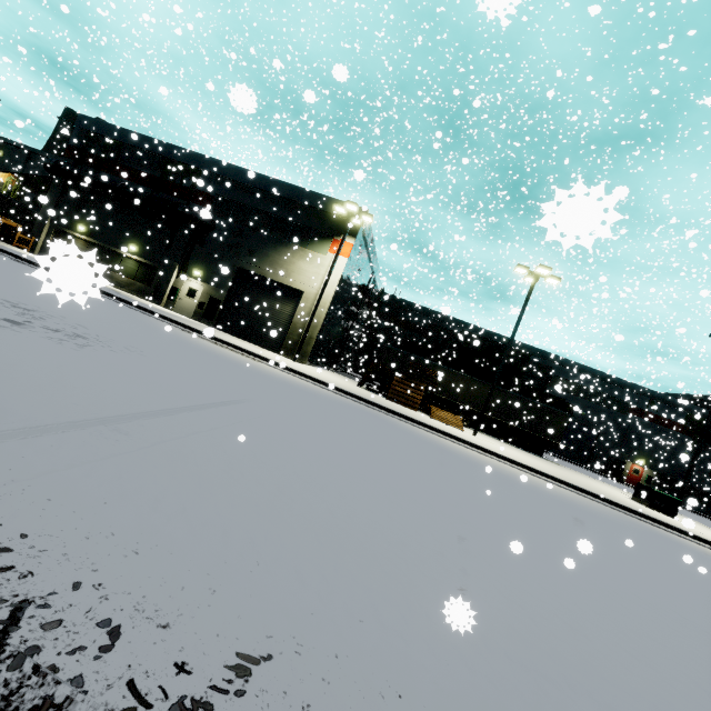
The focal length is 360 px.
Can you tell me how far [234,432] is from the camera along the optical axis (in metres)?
5.36

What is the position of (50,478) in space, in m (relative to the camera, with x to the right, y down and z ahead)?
(-2.28, 0.92, 2.66)

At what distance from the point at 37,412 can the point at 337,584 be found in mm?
3412

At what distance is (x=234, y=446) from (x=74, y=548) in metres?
2.64

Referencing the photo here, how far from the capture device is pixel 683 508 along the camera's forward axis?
37344 mm

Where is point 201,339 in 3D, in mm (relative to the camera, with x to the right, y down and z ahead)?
(-7060, -739, 16312)

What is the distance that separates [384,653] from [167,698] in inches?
51.2

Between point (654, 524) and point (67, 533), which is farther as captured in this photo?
point (654, 524)

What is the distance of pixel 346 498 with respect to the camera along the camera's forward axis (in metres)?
4.52

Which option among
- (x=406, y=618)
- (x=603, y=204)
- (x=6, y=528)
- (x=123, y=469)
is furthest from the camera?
(x=123, y=469)

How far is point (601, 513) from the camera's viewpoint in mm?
11844

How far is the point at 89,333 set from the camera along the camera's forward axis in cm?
816

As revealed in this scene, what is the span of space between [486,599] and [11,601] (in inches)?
140

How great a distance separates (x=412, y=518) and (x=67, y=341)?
22.9 feet

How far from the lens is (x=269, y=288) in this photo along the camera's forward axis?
24.2 meters

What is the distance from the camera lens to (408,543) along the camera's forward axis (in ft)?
13.0

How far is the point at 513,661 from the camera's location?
268cm

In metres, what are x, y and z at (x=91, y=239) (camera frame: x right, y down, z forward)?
(-19.13, -8.42, 25.78)

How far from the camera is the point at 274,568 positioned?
2668 mm

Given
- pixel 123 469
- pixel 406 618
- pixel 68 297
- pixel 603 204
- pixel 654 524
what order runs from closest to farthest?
pixel 603 204, pixel 68 297, pixel 406 618, pixel 123 469, pixel 654 524

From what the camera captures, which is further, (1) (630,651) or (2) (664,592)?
(2) (664,592)

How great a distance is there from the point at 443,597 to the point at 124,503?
277cm

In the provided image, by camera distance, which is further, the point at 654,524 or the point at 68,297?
the point at 654,524
